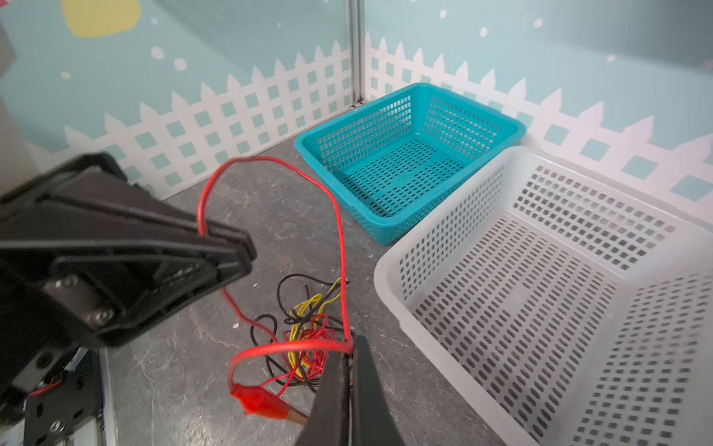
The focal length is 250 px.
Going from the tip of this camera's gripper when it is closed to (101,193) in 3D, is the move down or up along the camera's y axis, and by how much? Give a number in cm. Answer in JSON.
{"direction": "up", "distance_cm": 5.8}

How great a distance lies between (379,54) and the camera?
686 mm

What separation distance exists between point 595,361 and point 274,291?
420 mm

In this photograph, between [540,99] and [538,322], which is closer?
[538,322]

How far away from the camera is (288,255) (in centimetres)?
42.7

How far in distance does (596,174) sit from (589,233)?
84 mm

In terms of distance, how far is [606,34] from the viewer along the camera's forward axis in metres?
0.35

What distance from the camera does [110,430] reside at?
0.29m

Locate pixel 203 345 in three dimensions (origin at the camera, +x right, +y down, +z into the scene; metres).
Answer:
(-0.201, 0.171, 0.343)

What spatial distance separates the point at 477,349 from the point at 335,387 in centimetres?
32.3

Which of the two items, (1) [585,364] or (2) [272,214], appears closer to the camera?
(1) [585,364]

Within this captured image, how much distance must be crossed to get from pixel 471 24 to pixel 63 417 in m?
0.82

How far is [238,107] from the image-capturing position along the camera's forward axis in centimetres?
61.4

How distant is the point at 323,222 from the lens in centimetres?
46.9

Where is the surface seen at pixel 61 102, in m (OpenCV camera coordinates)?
(-0.495, -0.176, 0.427)

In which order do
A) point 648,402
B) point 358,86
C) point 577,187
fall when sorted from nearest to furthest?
point 648,402
point 577,187
point 358,86

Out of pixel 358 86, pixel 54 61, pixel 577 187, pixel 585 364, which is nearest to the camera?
pixel 585 364

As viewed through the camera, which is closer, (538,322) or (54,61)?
(538,322)

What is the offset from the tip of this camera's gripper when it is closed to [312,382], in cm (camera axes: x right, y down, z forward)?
(-4.5, 14.4, 21.1)

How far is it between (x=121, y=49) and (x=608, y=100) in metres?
0.81

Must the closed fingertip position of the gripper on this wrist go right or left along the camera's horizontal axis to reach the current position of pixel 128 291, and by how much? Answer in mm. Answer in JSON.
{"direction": "left", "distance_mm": 102}

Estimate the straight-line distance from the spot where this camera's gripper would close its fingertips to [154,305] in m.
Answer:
0.09

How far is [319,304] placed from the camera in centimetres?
36.2

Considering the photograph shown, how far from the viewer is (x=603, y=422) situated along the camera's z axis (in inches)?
9.25

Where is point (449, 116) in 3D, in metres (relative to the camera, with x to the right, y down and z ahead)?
(0.217, -0.197, 0.546)

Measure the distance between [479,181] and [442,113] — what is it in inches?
10.05

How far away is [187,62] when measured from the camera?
0.51 meters
